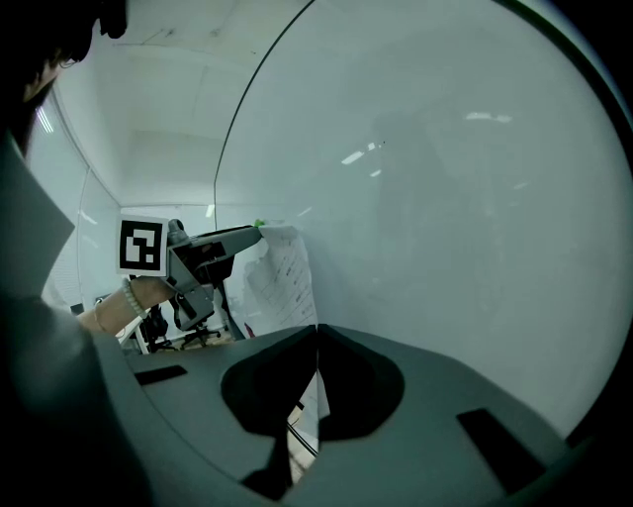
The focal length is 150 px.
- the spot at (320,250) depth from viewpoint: 5.1 in
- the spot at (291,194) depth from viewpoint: 6.2 in
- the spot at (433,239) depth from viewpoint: 2.6 in
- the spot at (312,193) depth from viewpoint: 5.2 in
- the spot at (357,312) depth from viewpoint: 4.2 in
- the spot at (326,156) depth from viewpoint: 4.5 in
